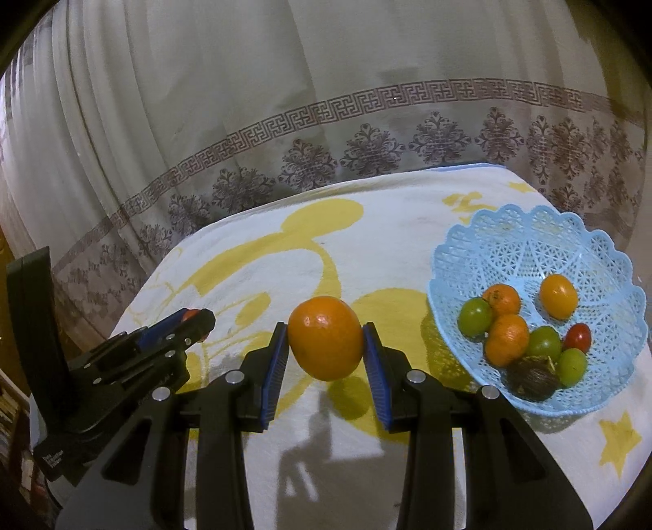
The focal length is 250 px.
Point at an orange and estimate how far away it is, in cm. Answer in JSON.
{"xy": [324, 332], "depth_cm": 10.6}
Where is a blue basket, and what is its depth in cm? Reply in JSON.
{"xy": [512, 247], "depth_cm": 21.0}
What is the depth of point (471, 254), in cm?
21.5
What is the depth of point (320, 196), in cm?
49.3
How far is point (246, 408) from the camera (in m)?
0.06
